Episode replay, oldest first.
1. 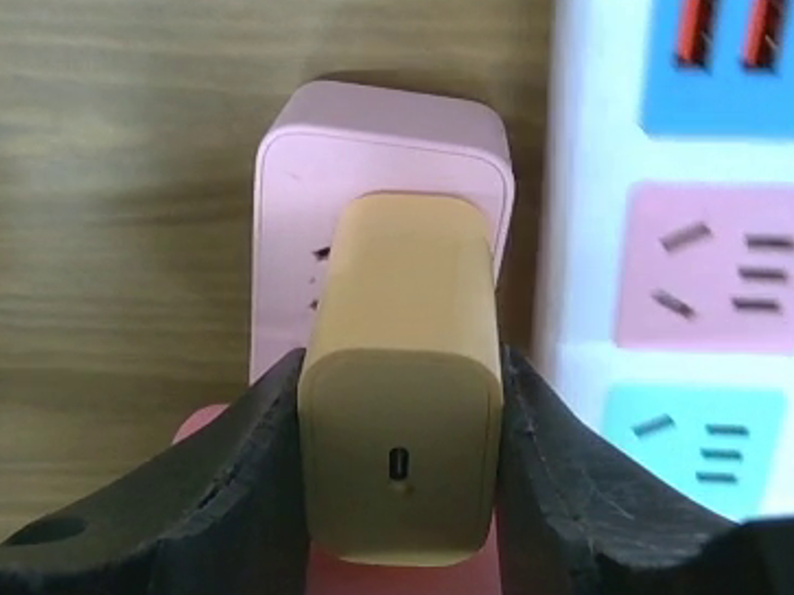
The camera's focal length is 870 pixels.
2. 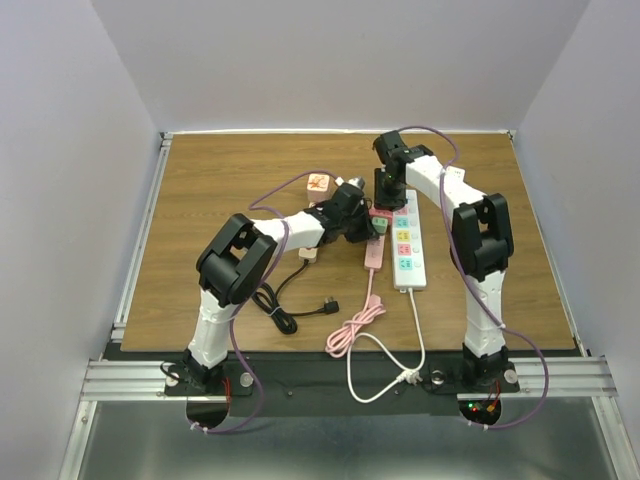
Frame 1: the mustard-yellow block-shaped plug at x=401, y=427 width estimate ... 2.6 cm
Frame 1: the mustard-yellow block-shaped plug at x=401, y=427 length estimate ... 5.8 cm
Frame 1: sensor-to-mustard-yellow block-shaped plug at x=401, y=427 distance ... 11.6 cm
